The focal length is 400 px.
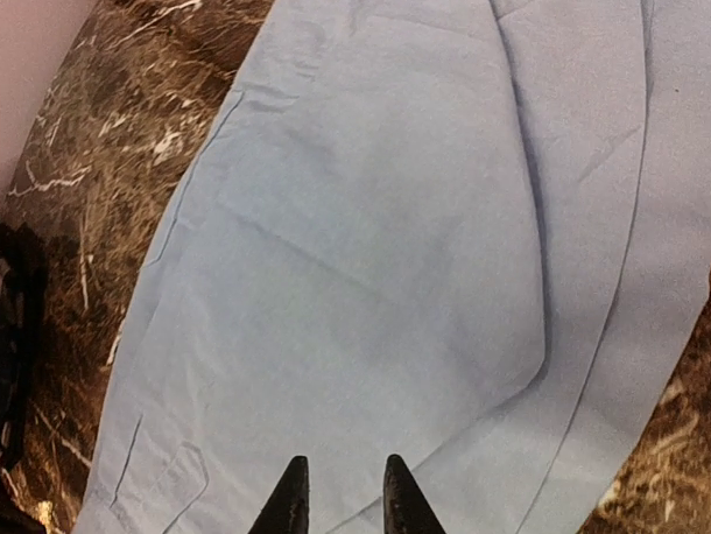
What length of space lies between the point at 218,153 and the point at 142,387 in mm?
146

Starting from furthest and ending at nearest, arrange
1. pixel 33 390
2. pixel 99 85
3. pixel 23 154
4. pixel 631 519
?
pixel 23 154
pixel 99 85
pixel 33 390
pixel 631 519

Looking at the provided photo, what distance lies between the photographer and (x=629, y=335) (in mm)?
125

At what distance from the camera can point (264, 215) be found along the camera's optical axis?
187 millimetres

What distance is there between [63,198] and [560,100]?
41.4cm

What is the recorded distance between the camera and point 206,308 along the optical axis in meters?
0.197

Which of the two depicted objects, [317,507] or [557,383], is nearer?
[557,383]

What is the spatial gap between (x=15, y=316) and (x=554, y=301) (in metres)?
0.430

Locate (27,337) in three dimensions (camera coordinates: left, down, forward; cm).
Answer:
(32.0, 6.9, 29.4)

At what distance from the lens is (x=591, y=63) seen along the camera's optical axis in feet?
0.456

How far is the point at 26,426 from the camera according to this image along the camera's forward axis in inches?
11.67

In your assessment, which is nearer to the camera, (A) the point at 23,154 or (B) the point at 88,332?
(B) the point at 88,332

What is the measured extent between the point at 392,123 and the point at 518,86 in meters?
0.058

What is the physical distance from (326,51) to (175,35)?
0.641ft

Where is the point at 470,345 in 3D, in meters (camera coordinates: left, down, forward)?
(-0.043, 0.030, 0.145)

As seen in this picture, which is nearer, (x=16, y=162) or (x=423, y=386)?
(x=423, y=386)

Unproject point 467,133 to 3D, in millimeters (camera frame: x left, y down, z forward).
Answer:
(-46, -55, 154)

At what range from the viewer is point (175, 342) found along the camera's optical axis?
0.203 metres

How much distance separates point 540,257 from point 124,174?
29.2cm

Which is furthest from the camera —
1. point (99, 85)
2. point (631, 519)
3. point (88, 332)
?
point (99, 85)

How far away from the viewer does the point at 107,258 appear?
0.261 meters

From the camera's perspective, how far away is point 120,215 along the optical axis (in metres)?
0.263

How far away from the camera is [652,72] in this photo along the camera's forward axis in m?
0.128
